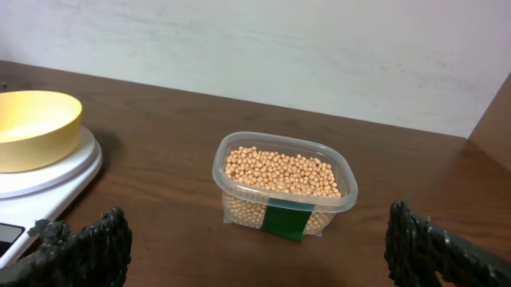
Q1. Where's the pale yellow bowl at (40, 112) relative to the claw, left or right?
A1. left

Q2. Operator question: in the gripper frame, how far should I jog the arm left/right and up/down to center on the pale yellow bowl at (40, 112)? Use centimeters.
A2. left: 26 / down: 3

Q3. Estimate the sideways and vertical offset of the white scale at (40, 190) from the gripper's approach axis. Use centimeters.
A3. left: 22 / down: 9

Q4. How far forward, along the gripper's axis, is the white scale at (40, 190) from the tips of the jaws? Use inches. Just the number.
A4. 6

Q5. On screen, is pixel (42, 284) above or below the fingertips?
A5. below

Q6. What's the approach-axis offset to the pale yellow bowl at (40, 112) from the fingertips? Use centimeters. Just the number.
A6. 23

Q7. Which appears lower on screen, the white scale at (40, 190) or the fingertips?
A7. the fingertips

